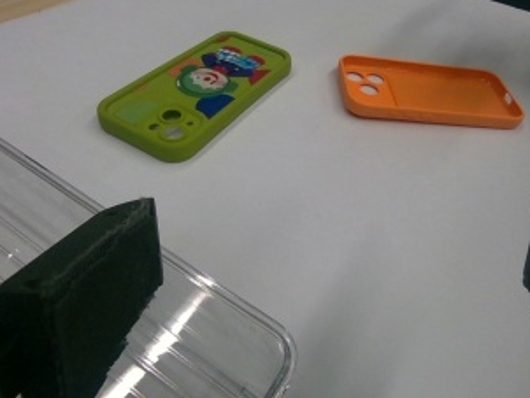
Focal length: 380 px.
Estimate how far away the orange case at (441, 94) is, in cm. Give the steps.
Real size ≈ 15.7 cm
Opposite edges: (340, 84), (517, 102)
Size in pixels = √((517 − 340)² + (102 − 84)²) = 178 px
Distance = focal length × real size / size in pixels = 380 × 15.7 / 178 = 33.5 cm
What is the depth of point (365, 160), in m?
0.27
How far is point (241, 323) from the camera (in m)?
0.18
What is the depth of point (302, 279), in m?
0.20
